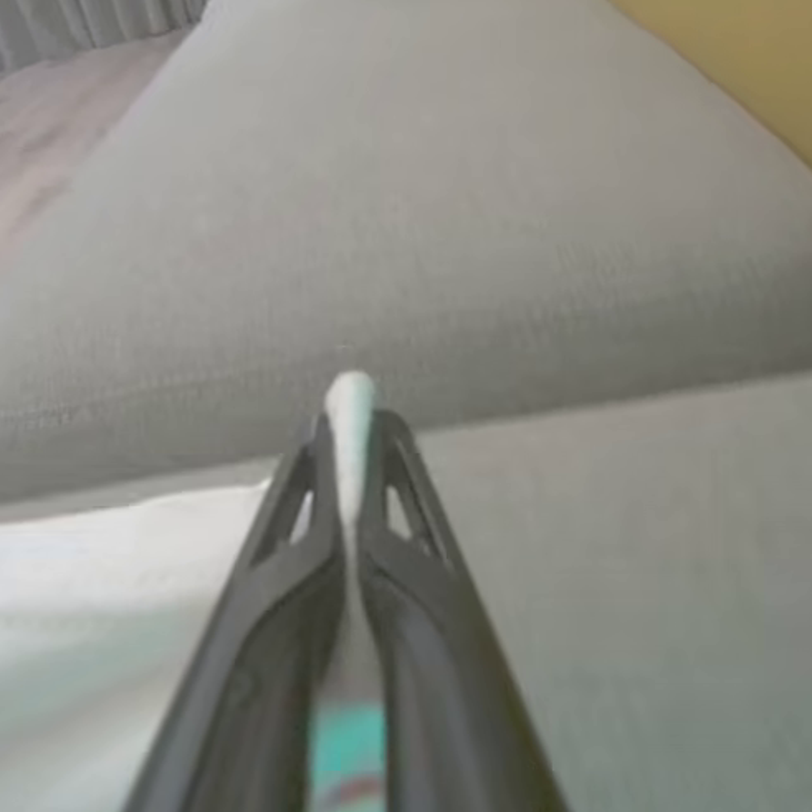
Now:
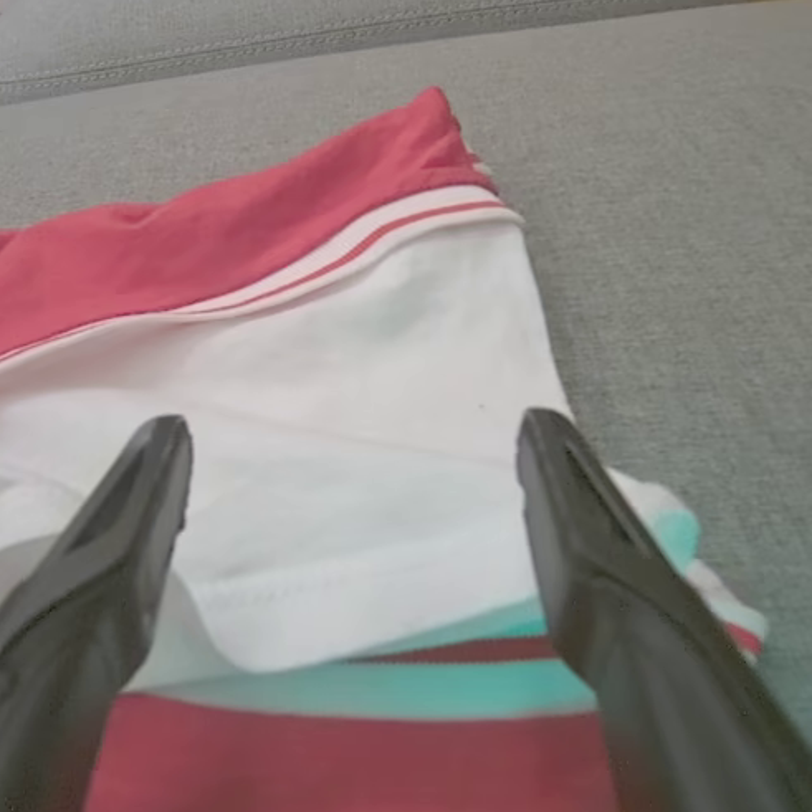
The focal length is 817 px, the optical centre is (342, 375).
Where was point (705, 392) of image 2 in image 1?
out of view
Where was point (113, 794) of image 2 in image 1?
out of view
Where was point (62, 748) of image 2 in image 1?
on the gripper
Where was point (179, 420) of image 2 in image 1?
out of view
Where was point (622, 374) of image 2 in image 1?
out of view
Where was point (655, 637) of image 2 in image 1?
on the gripper
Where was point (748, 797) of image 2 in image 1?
on the gripper
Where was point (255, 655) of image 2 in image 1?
out of view
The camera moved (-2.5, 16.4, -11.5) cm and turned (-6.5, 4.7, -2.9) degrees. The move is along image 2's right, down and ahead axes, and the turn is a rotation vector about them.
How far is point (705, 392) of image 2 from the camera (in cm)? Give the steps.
Same point in image 1: out of view, so can't triangulate
Depth ≈ 17.3 cm
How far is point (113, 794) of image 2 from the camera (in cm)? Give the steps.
Same point in image 1: out of view, so can't triangulate
Depth ≈ 12.0 cm
